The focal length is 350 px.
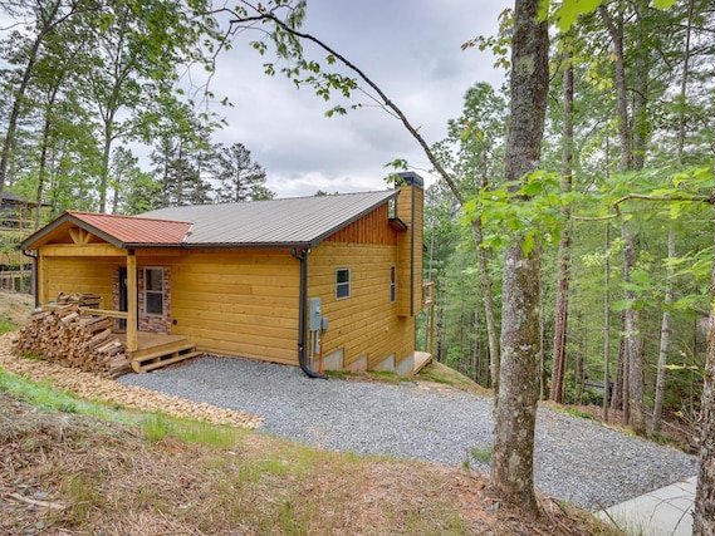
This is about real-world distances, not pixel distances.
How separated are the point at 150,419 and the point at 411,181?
9.20 meters

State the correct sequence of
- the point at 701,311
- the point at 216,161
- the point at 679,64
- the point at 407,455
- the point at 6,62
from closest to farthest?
1. the point at 701,311
2. the point at 407,455
3. the point at 679,64
4. the point at 6,62
5. the point at 216,161

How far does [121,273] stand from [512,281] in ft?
34.5

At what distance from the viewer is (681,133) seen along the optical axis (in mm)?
5796

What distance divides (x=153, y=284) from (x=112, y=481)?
775 centimetres

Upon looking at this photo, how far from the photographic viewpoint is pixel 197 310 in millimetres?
8192

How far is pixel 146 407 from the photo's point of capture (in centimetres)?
518

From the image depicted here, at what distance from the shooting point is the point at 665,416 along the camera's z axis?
43.3ft

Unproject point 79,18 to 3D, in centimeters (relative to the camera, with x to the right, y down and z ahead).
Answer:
(-907, -817, 1156)

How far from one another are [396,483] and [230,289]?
6.07 metres

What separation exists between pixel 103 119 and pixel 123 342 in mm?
11589

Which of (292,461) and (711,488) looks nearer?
(711,488)

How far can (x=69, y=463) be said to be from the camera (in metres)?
2.20

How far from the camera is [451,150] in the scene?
17148 millimetres

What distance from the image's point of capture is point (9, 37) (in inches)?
461

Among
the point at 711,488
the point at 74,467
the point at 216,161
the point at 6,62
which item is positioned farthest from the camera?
the point at 216,161

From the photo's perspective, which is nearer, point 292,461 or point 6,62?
point 292,461

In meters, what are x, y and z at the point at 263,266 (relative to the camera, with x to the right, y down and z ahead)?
(-2.01, -0.03, 7.52)

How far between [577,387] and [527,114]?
18.2 m

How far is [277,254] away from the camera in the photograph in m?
7.37

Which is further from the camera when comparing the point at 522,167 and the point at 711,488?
the point at 522,167

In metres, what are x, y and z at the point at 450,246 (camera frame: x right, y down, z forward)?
(6.79, -1.56, 25.71)

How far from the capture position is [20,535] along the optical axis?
160 cm
